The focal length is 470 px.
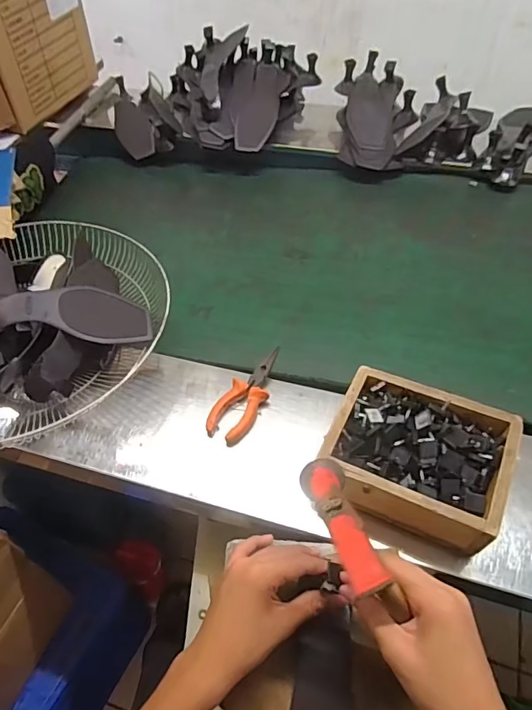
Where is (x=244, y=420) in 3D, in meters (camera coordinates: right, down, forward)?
(-0.029, 0.084, 0.576)

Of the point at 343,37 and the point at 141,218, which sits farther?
the point at 343,37

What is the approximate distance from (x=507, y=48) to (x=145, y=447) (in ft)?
5.70

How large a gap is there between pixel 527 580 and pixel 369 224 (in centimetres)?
59.8

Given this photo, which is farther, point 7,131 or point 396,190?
point 7,131

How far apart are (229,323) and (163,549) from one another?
65.4cm

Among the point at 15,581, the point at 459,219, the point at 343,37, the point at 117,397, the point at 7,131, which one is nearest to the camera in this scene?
the point at 117,397

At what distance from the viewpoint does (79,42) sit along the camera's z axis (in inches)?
44.06

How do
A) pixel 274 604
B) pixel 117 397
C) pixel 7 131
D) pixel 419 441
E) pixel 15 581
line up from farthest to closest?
pixel 7 131 > pixel 15 581 > pixel 117 397 > pixel 419 441 > pixel 274 604

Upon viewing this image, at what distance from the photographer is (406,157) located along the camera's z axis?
99.8 centimetres

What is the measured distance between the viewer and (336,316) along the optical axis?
742mm

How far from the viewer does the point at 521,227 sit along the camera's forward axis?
34.89 inches

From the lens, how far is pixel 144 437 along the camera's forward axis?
57.4 cm

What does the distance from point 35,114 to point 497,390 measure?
1.07m

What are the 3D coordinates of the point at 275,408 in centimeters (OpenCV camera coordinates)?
(0.9, 7.3, 61.2)

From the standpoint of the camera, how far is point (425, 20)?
1.70 meters

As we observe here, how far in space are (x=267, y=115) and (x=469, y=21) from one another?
39.88 inches

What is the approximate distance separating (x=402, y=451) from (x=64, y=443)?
1.317ft

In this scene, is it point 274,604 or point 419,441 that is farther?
point 419,441

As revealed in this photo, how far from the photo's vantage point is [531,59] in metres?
1.67

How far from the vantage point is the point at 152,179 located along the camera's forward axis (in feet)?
3.49

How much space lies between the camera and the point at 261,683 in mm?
373

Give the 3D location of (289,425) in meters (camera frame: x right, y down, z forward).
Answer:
(0.028, 0.092, 0.593)
